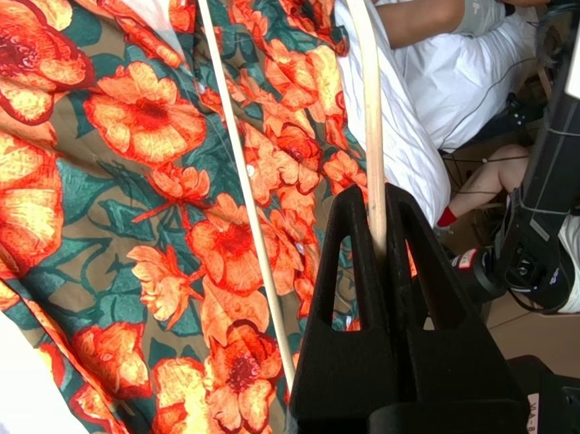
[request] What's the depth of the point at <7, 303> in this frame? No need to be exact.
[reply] ~30 centimeters
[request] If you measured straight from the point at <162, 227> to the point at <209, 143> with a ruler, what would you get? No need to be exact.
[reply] ~10 centimeters
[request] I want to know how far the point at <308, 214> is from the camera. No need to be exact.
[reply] ~53 centimeters
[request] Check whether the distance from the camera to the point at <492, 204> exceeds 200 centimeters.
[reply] No
